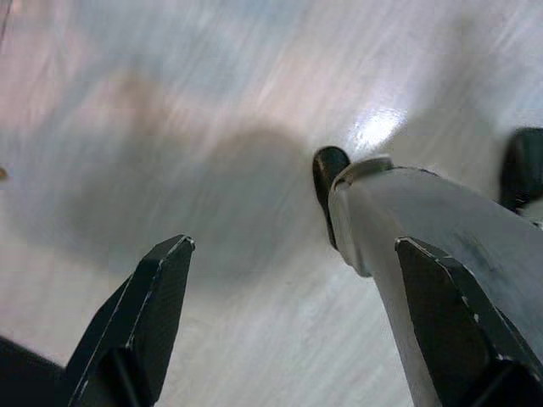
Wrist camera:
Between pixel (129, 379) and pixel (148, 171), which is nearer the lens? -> Pixel (129, 379).
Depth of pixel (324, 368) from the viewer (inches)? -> 26.4 inches.
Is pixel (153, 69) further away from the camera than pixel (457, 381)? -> Yes.
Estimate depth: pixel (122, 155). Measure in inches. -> 22.8 inches.
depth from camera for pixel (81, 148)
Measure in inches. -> 22.8 inches.
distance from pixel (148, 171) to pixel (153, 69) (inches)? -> 6.5 inches.
